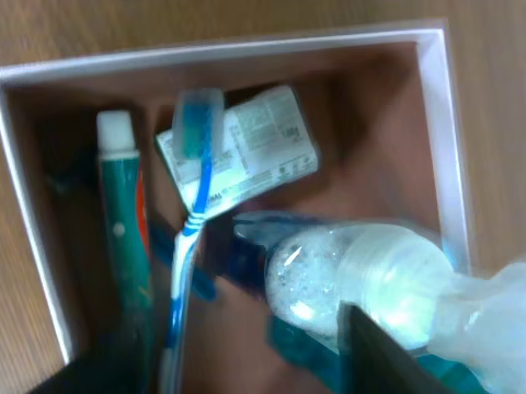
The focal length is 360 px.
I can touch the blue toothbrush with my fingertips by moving 2.3 centimetres to the left, 2.2 centimetres up and 13.6 centimetres forward.
